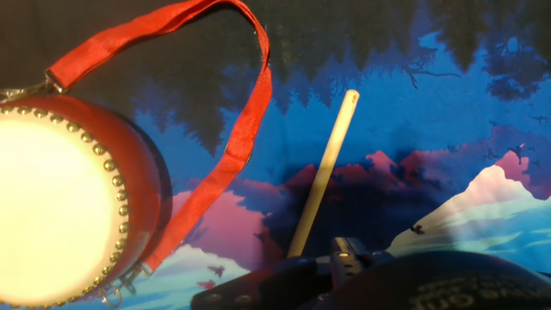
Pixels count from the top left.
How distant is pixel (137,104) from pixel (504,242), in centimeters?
~43.0 centimeters

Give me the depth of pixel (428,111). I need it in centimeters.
The camera is 41.7 centimeters from pixel (428,111).

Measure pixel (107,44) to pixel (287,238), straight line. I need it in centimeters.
Best guess: 27.6 centimeters.

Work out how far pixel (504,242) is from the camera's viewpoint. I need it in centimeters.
Its depth is about 43.9 centimeters.

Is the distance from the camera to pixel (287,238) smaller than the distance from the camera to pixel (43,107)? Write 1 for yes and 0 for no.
0

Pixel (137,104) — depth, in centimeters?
Close to 40.9 centimeters.

